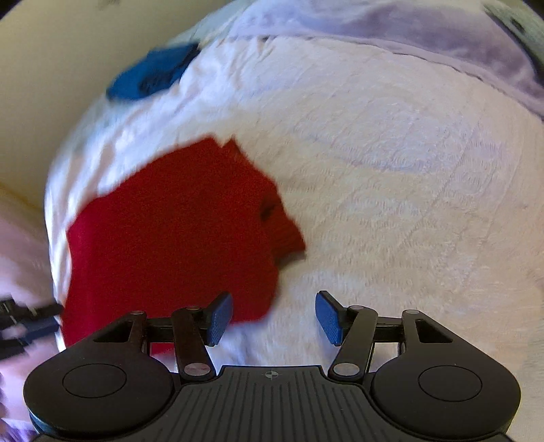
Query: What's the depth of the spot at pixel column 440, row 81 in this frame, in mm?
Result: 257 millimetres from the camera.
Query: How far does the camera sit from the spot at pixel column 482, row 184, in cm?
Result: Depth: 18.1 centimetres.
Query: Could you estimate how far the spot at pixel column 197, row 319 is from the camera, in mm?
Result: It's roughly 92 millimetres from the lens.
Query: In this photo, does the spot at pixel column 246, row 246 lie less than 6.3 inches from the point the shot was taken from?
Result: No.
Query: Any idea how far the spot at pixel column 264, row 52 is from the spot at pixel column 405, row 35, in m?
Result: It comes to 0.283 metres.
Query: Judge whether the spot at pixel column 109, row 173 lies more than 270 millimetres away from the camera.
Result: Yes.
